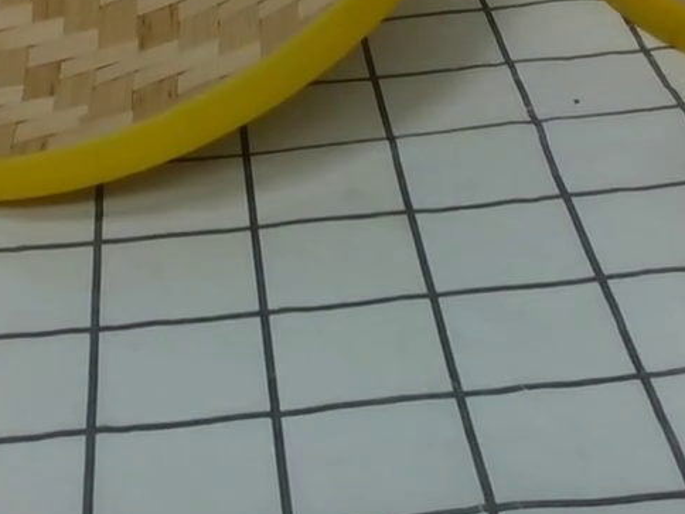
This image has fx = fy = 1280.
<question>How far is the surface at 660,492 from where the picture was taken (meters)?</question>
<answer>0.303</answer>
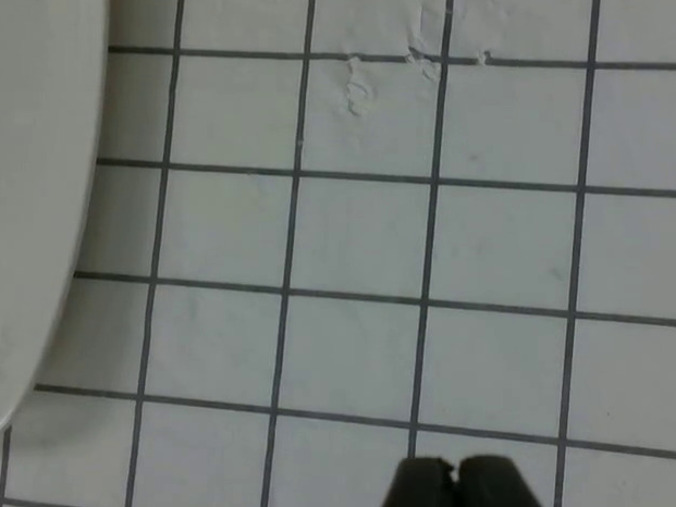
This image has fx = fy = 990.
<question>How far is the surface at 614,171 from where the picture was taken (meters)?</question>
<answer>0.306</answer>
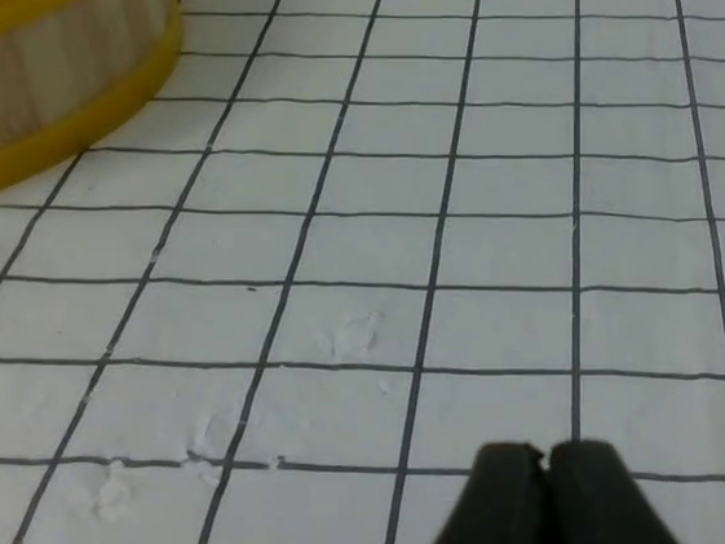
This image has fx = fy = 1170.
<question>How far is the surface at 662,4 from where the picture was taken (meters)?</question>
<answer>0.536</answer>
